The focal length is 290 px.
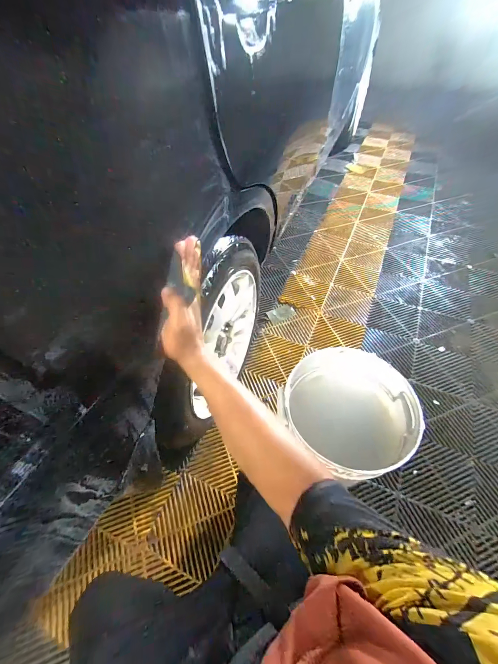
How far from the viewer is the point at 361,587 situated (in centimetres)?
20.9

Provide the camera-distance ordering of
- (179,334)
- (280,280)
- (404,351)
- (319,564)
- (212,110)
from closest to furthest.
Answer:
(319,564), (179,334), (212,110), (404,351), (280,280)

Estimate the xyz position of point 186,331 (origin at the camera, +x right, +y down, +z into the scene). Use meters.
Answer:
(-0.079, -0.001, 0.367)

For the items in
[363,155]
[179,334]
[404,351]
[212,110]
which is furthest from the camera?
[363,155]

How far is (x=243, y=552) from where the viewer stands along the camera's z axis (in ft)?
1.548

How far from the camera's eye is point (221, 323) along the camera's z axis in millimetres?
710

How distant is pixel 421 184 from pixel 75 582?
2190 mm

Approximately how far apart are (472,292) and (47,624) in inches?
64.13

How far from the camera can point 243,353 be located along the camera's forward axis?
911 mm

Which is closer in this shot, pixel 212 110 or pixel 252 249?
pixel 212 110

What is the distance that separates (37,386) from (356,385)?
0.678m

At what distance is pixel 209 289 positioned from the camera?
56.0 centimetres

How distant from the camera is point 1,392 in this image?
0.834 feet

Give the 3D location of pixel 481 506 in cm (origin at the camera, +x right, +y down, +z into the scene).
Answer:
(60.8, 45.5, 75.7)

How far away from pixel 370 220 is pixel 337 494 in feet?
4.928

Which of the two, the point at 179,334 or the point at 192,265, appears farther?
the point at 192,265

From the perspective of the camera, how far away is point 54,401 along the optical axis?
0.973 ft

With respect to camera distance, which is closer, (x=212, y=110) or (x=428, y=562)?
(x=428, y=562)

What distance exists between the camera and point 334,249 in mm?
1402

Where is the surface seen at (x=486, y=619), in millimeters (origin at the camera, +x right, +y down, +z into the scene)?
(131, 159, 160)

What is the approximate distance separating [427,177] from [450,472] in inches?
60.99

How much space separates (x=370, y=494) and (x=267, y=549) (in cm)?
45.3

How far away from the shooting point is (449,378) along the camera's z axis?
3.195ft
